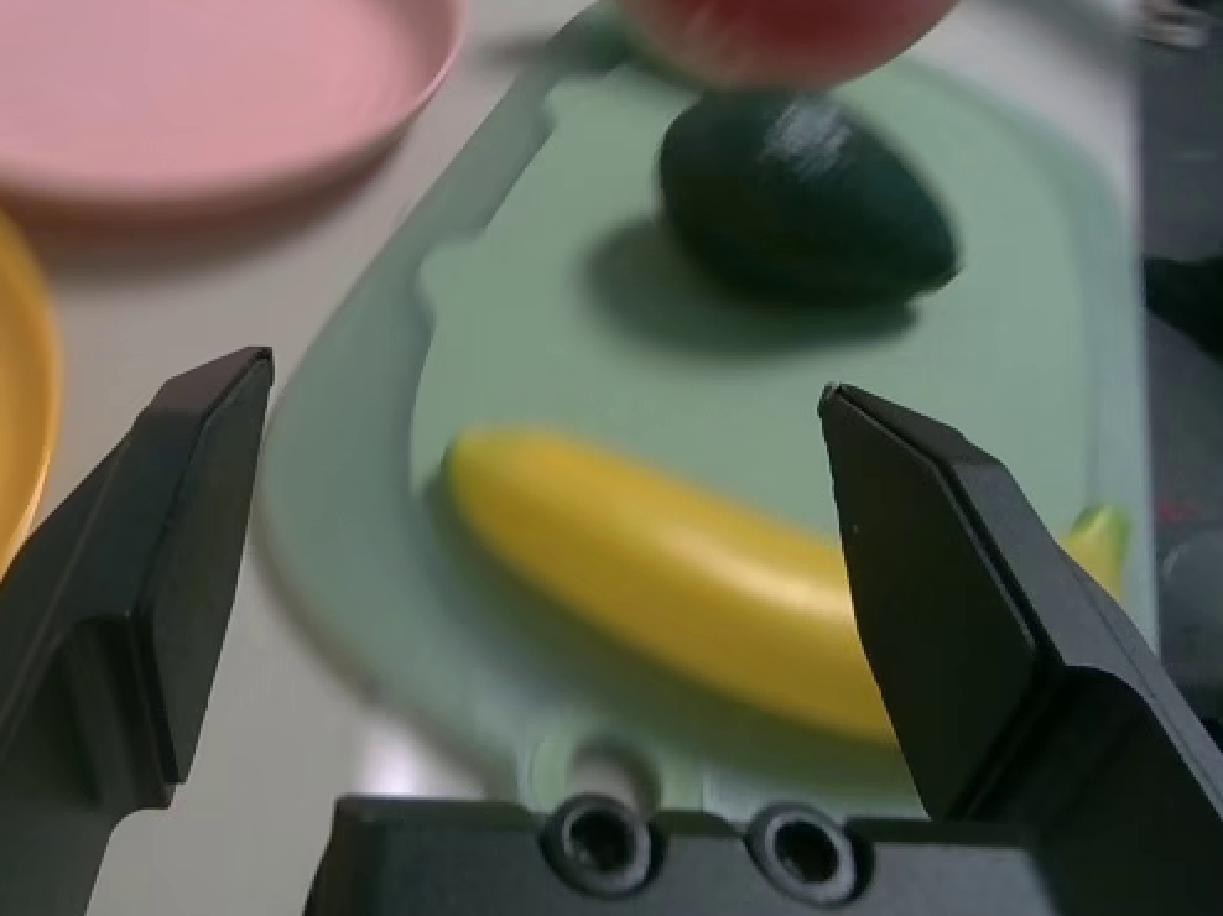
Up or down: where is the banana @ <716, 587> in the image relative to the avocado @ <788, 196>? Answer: Down.
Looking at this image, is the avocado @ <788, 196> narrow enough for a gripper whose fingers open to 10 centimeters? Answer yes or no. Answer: Yes.
